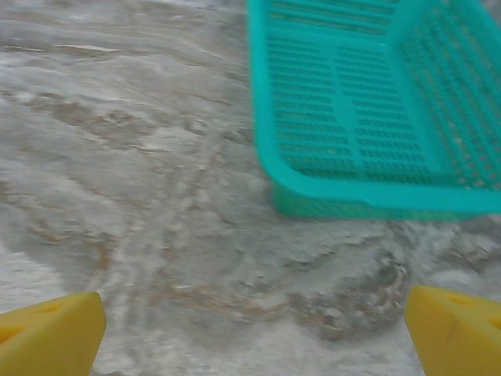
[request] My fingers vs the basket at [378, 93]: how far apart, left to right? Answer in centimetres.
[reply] right by 16.3 centimetres
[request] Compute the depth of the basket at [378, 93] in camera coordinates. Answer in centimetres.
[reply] 39.0 centimetres
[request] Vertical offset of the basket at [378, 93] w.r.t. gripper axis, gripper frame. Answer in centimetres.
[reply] up by 1.6 centimetres
